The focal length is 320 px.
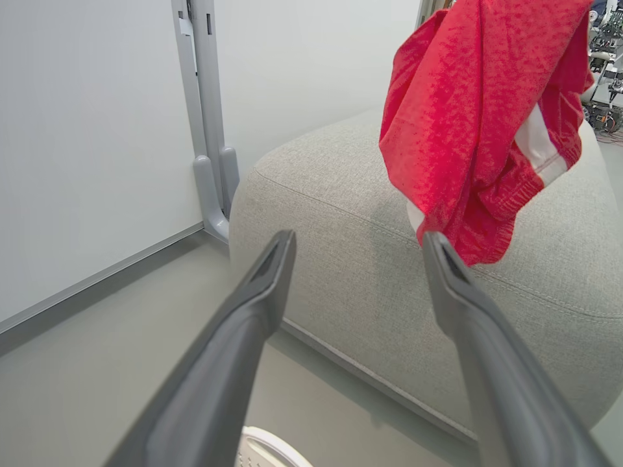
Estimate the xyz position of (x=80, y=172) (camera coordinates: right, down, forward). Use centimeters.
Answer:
(-39.4, -10.4, 58.5)

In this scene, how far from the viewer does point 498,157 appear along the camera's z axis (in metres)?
0.231

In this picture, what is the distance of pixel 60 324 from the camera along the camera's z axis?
0.653 m

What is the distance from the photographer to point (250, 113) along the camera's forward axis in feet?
2.689

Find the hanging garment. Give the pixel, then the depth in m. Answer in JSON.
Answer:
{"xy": [466, 110], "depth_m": 0.228}

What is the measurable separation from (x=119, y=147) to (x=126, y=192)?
3.40 inches

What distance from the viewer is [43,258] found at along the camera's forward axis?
1.924 ft

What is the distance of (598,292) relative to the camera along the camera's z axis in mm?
285

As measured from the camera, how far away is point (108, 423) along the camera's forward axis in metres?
0.506

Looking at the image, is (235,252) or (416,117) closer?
(416,117)

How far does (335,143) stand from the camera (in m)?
0.524

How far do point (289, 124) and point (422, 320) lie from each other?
0.739m

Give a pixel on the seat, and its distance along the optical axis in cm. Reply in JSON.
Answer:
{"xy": [350, 214], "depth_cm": 40.7}

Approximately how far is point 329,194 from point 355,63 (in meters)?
0.818

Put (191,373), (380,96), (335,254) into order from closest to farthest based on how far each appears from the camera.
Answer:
(191,373), (335,254), (380,96)

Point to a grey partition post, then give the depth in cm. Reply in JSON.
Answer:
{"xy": [207, 130], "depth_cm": 75.1}

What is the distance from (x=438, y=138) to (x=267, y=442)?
0.364m

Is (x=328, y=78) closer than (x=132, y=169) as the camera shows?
No

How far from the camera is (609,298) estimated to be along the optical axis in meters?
0.281

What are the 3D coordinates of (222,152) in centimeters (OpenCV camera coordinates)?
(-20.9, -19.5, 79.4)
